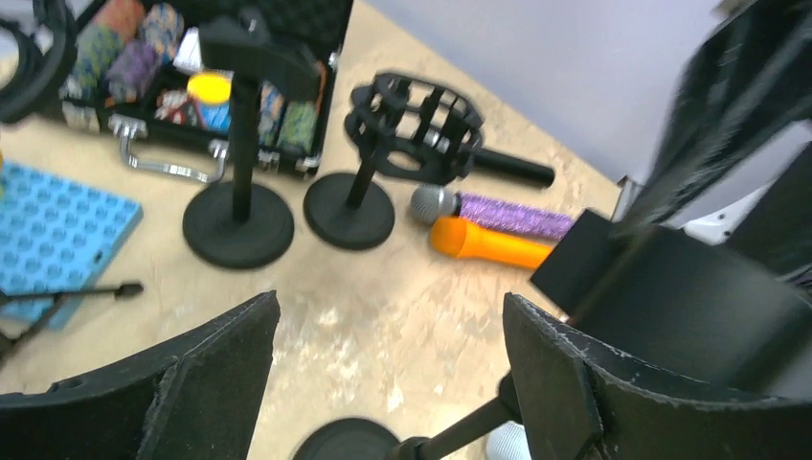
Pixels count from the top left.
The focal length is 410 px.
### Euclidean distance, fingertips → the purple microphone at pixel [503, 216]? I need it in metres. Roughly is fine. Tell me briefly.
0.41 metres in a straight line.

### What is the fingertip distance to the blue studded plate at pixel [69, 224]? I need it in metres. Roughly is fine. Tell me briefly.
Around 0.36 metres to the blue studded plate at pixel [69, 224].

### How far laterally do the gripper fingers have to travel to be aligned with the orange microphone at pixel [461, 240]? I need it in metres. Roughly is fine. Tell me briefly.
0.07 metres right to line up with the orange microphone at pixel [461, 240].

### Tell me whether the jaws would still fall short of the orange microphone at pixel [461, 240] once pushed 0.16 metres along their axis.
yes

